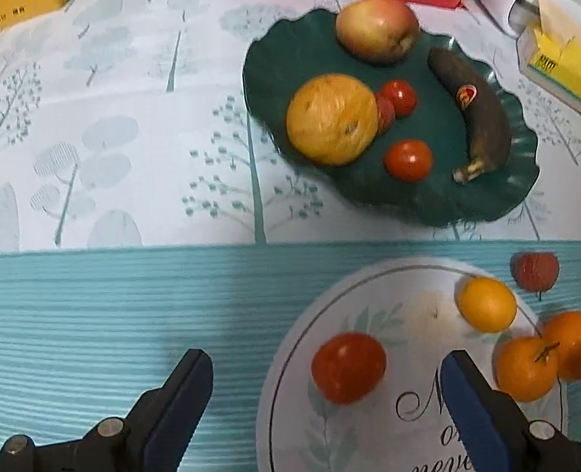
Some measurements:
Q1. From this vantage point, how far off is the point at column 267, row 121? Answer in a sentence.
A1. In this image, the depth of the point at column 267, row 121 is roughly 21.6 cm.

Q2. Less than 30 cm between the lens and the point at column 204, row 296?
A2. yes

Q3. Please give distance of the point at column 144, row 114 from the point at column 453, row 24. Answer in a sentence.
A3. A straight line from the point at column 144, row 114 to the point at column 453, row 24 would be 39.1 cm long.

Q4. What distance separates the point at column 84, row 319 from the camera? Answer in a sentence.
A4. The camera's distance to the point at column 84, row 319 comes out to 17.4 cm.

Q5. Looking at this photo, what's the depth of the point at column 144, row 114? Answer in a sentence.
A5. The point at column 144, row 114 sits 24.3 cm from the camera.

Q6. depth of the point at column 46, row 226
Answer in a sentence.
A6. The camera is separated from the point at column 46, row 226 by 19.5 cm.

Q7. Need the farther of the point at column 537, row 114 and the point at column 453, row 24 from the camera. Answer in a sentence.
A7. Given the point at column 537, row 114 and the point at column 453, row 24, the farther one from the lens is the point at column 453, row 24.

